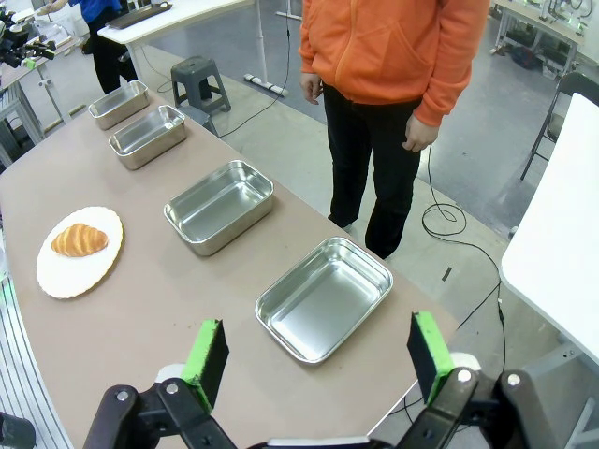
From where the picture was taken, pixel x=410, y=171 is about 42 inches away.
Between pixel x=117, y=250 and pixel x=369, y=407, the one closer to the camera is pixel x=369, y=407.
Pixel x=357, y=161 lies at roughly 49 inches from the camera.
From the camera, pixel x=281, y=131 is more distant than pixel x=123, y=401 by 84 inches.
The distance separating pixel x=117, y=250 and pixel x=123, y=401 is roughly 22 inches.
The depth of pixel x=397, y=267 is 61 inches.
